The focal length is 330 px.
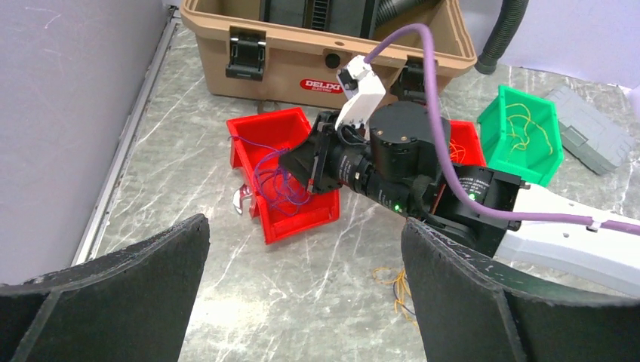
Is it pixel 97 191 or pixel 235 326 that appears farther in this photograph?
pixel 97 191

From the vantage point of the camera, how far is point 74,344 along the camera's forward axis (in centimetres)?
6.7

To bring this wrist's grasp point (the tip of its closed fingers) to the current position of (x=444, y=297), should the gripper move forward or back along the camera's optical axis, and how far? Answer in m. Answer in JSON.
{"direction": "back", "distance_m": 0.051}

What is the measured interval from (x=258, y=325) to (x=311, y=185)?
0.20 metres

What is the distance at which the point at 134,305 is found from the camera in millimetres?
88

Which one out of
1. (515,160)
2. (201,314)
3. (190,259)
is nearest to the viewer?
(190,259)

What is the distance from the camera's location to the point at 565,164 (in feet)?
2.24

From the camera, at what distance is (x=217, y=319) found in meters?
0.43

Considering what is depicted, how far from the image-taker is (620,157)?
0.65 meters

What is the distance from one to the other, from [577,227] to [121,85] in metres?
0.64

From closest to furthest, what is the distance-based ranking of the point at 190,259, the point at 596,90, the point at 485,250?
the point at 190,259 < the point at 485,250 < the point at 596,90

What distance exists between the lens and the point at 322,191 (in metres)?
0.40

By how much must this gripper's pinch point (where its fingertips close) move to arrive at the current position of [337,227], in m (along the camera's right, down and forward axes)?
(0.036, 0.053, 0.372)

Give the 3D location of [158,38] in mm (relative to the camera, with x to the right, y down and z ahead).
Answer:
(-329, -296, 662)

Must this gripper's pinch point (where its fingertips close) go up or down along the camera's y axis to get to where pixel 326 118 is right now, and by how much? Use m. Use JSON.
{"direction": "up", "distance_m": 0.092}

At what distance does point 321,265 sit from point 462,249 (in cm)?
39.9

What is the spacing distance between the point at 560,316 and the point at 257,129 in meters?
0.47

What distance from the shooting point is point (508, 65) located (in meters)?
0.81

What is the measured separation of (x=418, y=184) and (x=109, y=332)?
27.0 centimetres

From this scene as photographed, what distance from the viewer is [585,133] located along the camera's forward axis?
2.192 ft

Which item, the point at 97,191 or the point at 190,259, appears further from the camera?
the point at 97,191

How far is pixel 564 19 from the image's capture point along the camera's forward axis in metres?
0.71

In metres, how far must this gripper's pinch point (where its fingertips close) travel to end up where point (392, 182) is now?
0.19

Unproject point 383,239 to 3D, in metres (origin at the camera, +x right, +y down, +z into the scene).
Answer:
(0.104, 0.091, 0.526)

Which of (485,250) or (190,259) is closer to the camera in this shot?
(190,259)

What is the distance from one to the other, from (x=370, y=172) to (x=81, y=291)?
30.7 centimetres

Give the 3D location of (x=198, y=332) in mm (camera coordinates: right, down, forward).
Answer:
(-155, 194, 418)
